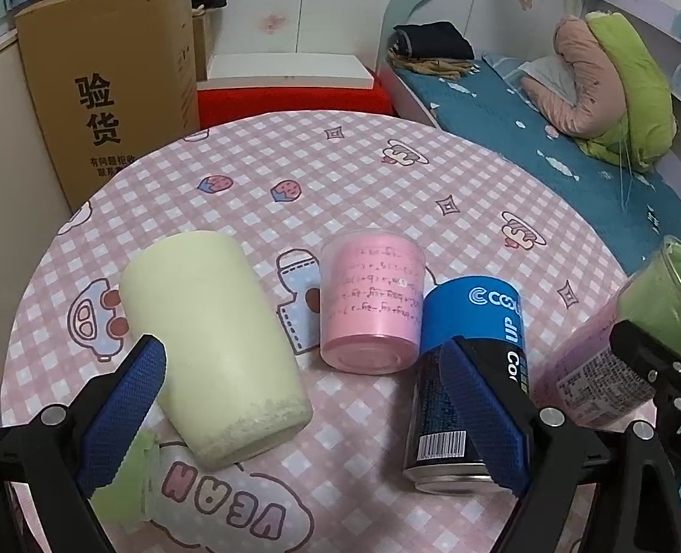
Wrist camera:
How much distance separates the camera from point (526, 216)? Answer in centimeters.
roughly 35.1 cm

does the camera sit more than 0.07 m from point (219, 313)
yep

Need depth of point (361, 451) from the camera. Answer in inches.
roughly 7.7 in

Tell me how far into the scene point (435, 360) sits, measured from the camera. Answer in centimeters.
roughly 18.7 cm

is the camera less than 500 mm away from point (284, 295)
yep

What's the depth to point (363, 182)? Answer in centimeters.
roughly 34.7 cm

